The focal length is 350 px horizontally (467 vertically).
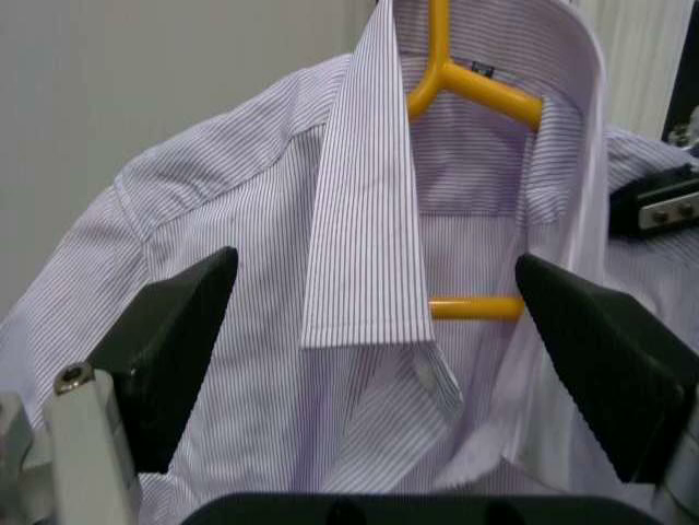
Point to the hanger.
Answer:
[472,97]

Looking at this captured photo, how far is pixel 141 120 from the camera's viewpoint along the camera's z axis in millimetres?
532

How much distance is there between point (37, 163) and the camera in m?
0.462

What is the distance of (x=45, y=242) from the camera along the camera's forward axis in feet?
1.522

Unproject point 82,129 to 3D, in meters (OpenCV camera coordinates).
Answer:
(-0.368, -0.141, 0.489)

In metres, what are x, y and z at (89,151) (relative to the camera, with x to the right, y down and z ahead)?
(-0.361, -0.119, 0.492)

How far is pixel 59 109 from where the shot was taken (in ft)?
1.558

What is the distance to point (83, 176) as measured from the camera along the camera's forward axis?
1.596 ft

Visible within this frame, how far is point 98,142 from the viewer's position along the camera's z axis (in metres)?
0.499

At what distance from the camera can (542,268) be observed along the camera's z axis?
0.376 ft

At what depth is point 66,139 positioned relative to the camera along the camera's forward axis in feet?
1.566
